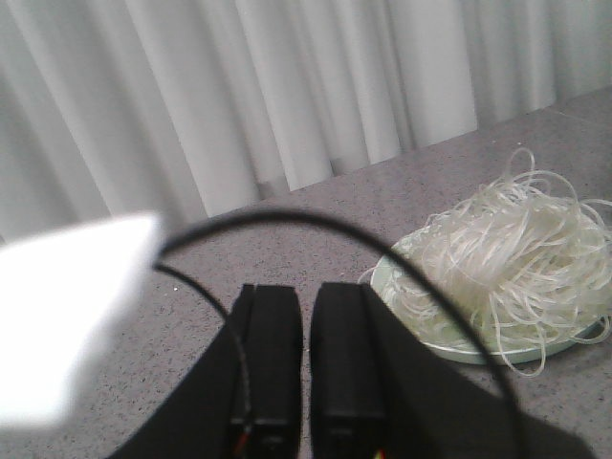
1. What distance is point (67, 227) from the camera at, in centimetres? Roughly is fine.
Roughly 73 cm from the viewpoint.
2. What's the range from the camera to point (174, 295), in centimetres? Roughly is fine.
53 cm.
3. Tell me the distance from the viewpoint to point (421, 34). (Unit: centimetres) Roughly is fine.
67 cm.
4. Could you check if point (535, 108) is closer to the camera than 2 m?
yes
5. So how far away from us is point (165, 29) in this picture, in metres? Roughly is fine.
Approximately 0.61 m.
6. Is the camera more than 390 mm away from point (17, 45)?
yes
